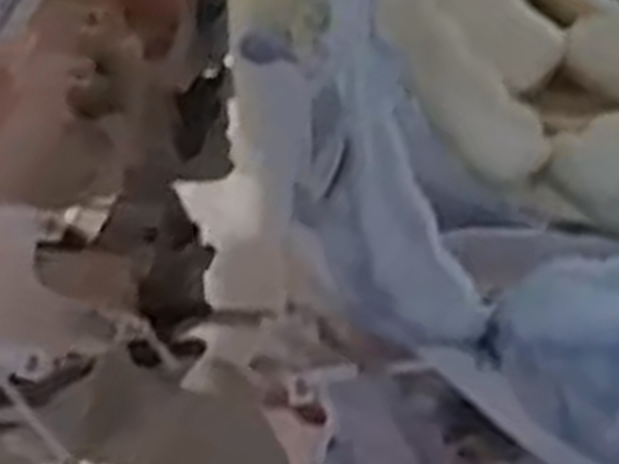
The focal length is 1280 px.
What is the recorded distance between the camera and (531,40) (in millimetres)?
548

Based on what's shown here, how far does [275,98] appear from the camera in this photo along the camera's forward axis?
0.61 m

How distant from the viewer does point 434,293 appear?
53.2 centimetres

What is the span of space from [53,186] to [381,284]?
0.43 m

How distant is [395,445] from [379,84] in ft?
1.03

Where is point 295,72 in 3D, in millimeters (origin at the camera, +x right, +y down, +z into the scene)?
(-6, -72, 586)

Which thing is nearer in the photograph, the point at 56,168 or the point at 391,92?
the point at 391,92

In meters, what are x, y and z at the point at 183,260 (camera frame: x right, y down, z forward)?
(-0.120, 0.027, 1.241)

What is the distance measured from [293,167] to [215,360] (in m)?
0.96

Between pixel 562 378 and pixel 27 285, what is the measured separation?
1.343ft

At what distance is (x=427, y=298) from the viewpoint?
53.5cm

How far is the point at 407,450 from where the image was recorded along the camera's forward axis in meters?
0.76

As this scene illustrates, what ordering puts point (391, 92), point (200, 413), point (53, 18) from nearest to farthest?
1. point (391, 92)
2. point (53, 18)
3. point (200, 413)

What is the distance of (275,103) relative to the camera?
607mm

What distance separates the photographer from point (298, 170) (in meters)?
0.61

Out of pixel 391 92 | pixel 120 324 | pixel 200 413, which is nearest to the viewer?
pixel 391 92

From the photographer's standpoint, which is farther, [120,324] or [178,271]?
[178,271]

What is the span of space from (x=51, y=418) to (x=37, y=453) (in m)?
0.04

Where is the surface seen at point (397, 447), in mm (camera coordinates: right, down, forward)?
(52, 126, 755)

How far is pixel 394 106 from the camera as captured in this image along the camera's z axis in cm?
50.3

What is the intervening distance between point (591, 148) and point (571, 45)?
0.161ft

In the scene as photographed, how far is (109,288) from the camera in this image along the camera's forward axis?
0.87 metres

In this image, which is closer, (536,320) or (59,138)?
(536,320)
